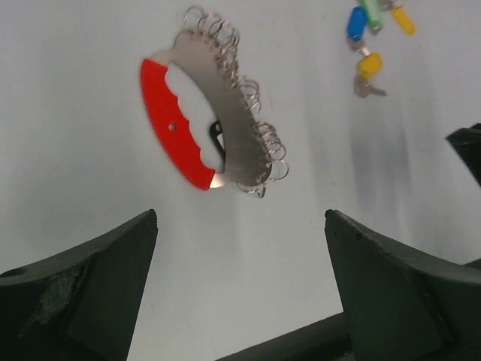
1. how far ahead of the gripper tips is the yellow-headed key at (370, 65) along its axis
25 centimeters
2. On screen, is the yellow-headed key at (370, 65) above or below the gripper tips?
above
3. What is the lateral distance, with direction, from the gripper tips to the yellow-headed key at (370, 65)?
15 centimeters to the right
